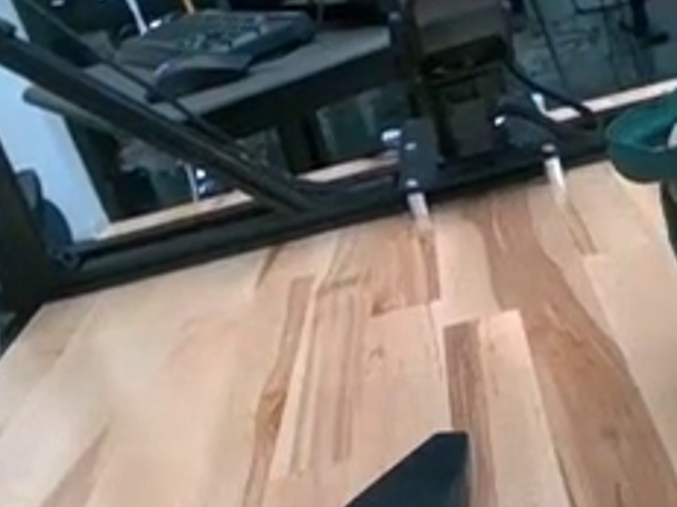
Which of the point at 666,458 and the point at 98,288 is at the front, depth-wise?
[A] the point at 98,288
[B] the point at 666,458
B
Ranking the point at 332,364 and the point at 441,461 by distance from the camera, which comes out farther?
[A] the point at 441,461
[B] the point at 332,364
B
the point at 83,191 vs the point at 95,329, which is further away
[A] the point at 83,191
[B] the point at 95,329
A
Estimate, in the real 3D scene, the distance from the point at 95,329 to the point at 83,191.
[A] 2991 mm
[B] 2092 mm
B
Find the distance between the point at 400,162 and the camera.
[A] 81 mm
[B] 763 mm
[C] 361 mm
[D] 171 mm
B
